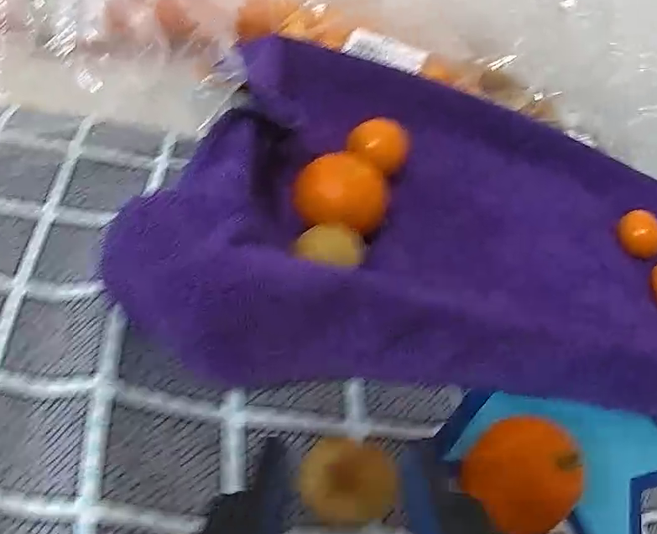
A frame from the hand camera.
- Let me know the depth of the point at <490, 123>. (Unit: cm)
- 33.0 cm
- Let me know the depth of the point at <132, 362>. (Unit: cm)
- 15.5 cm
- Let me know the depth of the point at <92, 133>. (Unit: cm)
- 22.2 cm
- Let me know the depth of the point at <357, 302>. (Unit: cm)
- 15.9 cm
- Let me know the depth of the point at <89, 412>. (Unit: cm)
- 13.8 cm
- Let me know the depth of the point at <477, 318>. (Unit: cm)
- 16.9 cm
